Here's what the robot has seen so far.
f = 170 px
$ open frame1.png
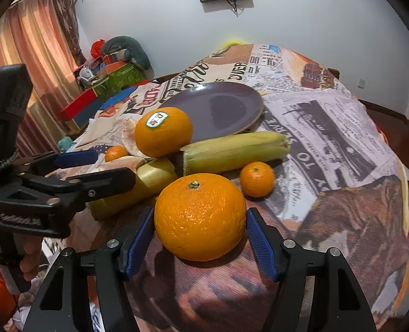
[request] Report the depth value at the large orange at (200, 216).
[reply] About 9.1 cm.
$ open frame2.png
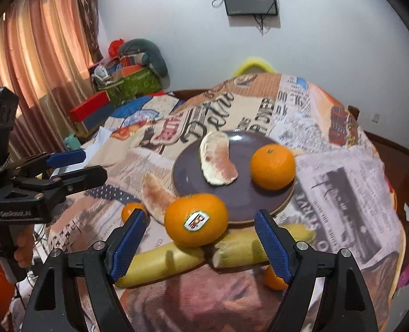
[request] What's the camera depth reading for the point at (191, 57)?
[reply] About 134.1 cm.
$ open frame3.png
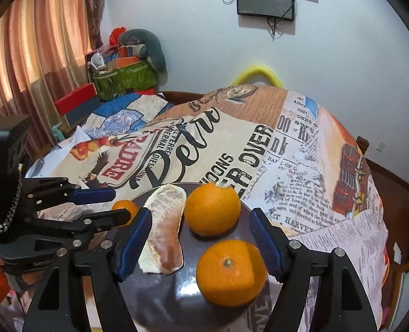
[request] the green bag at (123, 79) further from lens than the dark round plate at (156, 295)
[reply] Yes.
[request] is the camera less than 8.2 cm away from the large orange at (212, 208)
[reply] No.
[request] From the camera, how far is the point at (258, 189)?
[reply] About 25.7 cm.
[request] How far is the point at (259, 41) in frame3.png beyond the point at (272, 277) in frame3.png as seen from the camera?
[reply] About 78.3 cm.
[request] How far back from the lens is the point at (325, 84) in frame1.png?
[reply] About 31.9 cm.
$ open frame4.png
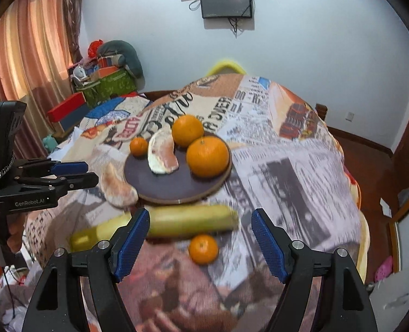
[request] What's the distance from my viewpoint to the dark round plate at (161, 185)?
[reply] About 26.7 cm.
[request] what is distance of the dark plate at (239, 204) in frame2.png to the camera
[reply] About 22.3 cm.
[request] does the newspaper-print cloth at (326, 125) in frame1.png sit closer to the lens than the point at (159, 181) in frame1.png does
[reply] No.
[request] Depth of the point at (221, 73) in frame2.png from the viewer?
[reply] About 136.5 cm.
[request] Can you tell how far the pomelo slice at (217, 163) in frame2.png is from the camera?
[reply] About 26.3 cm.
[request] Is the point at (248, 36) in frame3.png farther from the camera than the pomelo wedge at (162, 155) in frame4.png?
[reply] Yes.
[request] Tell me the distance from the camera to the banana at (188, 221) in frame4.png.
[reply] About 18.1 cm.
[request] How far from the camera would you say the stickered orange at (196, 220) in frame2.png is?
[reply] About 13.0 cm.
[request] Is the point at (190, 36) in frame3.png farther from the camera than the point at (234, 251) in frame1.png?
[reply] Yes.
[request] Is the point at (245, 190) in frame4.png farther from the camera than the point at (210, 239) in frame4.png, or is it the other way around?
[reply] The point at (245, 190) in frame4.png.
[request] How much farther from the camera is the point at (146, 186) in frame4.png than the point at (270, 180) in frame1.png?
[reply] 12.1 cm.
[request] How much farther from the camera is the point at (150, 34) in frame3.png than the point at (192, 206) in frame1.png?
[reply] 101.0 cm.
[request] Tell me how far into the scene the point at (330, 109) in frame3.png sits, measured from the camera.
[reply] About 98.9 cm.
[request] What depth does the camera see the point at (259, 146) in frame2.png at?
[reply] About 28.9 cm.
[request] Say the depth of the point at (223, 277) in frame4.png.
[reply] About 15.5 cm.
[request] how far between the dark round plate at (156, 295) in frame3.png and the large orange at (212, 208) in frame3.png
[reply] About 11.9 cm.
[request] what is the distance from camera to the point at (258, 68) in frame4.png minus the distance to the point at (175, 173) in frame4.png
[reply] About 92.2 cm.
